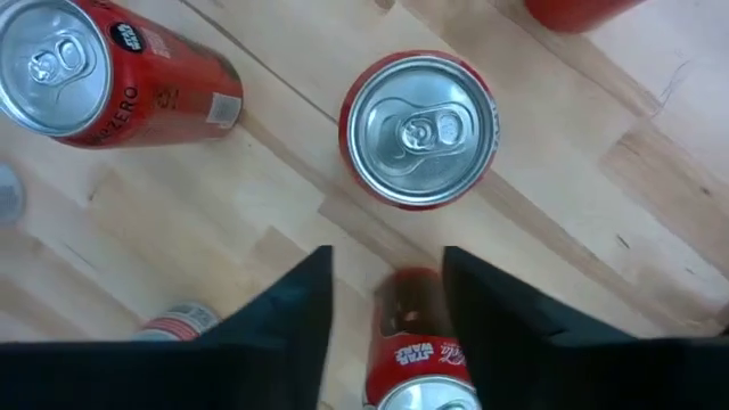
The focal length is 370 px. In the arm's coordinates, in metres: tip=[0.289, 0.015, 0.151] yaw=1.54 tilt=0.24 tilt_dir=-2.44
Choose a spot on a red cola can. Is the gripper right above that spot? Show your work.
Red cola can: at (112, 84)
Going straight down, the gripper lands at: (413, 188)
Gap right in the image ≈ -0.115 m
Gap up in the image ≈ 0.057 m
Image right, in the arm's axes = (cos(yaw), sin(yaw)) = (cos(1.54), sin(1.54)) = (0.031, 1.000)
Image up, in the arm's axes = (-sin(yaw), cos(yaw)) = (-1.000, 0.031)
Move = gap right · image right + gap up · image up = -0.115 · (0.031, 1.000) + 0.057 · (-1.000, 0.031) = (-0.061, -0.113) m
New position = tip + move = (0.289, 0.015) + (-0.061, -0.113) = (0.228, -0.098) m
Length of the move = √((-0.061)² + (-0.113)²) = 0.128 m
Lined up (within 0.02 m)? 0.128 ≥ 0.02, so no
